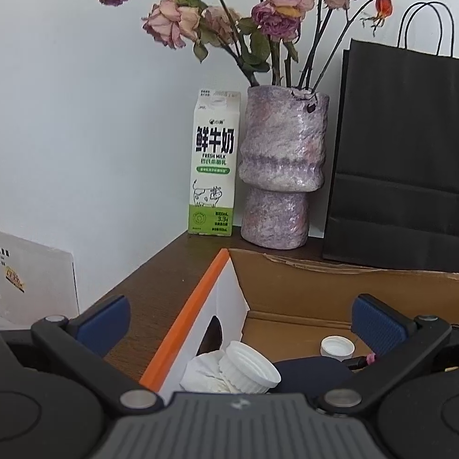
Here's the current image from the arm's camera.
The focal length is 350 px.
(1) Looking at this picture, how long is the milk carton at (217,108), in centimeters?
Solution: ~23.4 centimeters
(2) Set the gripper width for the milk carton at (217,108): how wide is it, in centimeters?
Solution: ~7.1 centimeters
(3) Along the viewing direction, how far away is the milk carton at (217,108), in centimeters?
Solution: ~53.0 centimeters
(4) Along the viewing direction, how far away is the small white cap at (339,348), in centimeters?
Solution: ~28.3 centimeters
